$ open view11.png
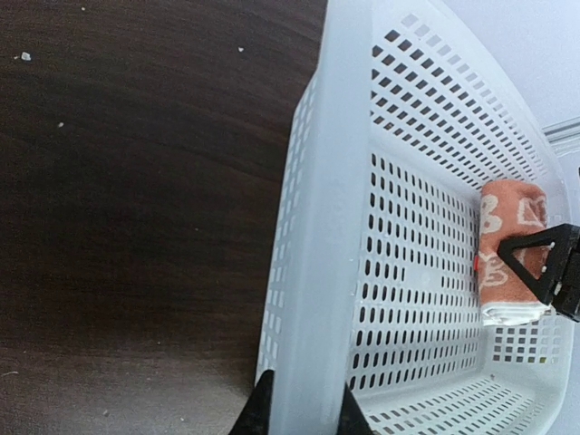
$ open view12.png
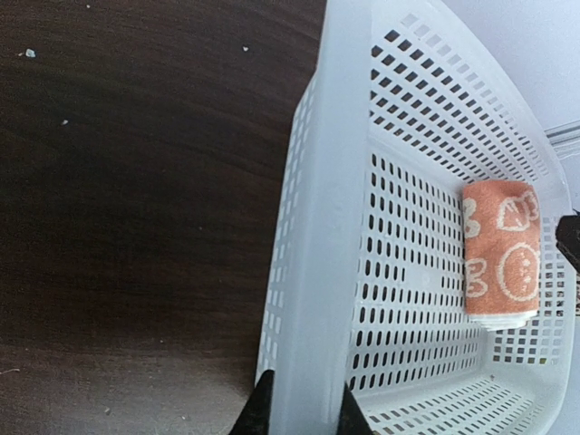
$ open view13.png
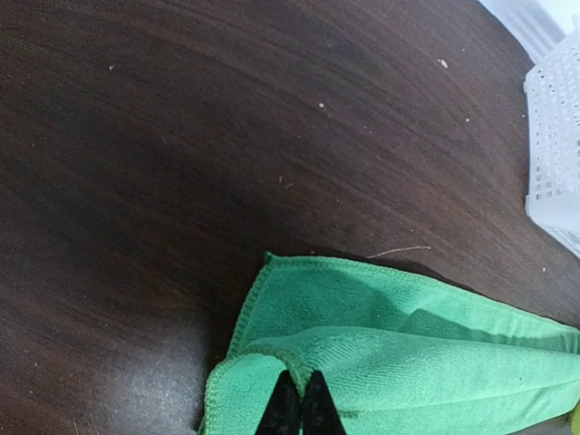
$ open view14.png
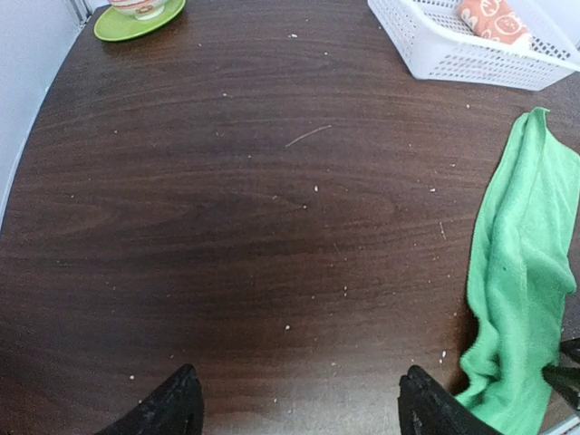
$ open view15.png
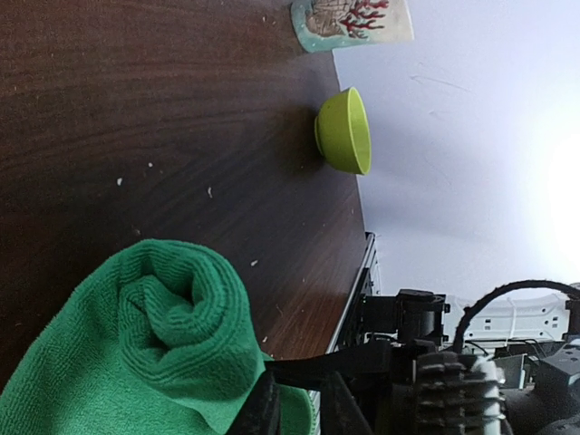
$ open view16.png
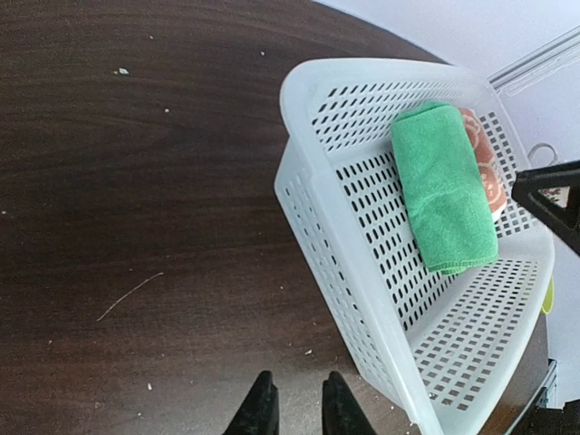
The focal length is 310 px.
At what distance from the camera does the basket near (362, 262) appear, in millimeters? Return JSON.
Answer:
{"value_mm": 132}
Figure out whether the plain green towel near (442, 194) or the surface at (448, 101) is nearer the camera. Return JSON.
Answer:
{"value": "plain green towel near (442, 194)"}
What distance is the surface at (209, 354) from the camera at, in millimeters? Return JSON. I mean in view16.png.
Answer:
{"value_mm": 190}
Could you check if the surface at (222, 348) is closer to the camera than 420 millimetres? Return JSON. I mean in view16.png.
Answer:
{"value": true}
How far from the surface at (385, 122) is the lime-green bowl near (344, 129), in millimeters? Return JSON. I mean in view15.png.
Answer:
{"value_mm": 270}
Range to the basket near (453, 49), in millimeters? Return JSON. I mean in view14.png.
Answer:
{"value_mm": 269}
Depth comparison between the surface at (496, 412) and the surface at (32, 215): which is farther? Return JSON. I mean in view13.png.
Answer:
{"value": "surface at (496, 412)"}
